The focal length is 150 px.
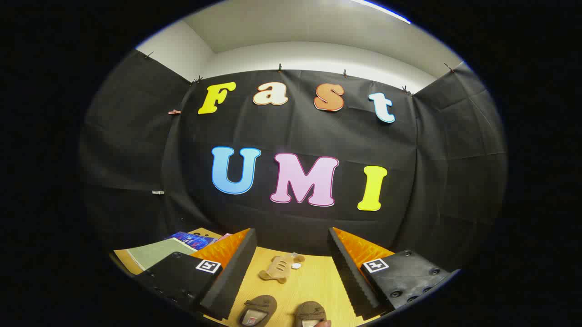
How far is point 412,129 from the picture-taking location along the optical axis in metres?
0.77

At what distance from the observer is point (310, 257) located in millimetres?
669

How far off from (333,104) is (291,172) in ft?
1.84

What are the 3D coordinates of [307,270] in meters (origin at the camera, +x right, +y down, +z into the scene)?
(0.057, 0.543, 0.548)

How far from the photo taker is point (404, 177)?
0.78 meters

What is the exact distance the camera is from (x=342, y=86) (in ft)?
2.78

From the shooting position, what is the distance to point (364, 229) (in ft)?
2.58

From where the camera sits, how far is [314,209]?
2.671ft

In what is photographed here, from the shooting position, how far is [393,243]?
0.77 m

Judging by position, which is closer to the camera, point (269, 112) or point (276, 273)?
point (276, 273)

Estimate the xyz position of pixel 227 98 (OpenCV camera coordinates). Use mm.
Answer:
(-507, -610, 923)

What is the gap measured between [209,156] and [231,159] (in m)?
0.19

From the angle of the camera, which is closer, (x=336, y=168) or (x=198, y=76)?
(x=336, y=168)

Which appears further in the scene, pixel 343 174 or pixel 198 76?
pixel 198 76

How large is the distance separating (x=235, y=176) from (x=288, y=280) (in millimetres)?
722

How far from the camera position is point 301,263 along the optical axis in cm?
60.1

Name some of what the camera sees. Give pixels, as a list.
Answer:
- wooden table [313, 281]
- green mat [156, 253]

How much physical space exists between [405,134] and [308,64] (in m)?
0.95
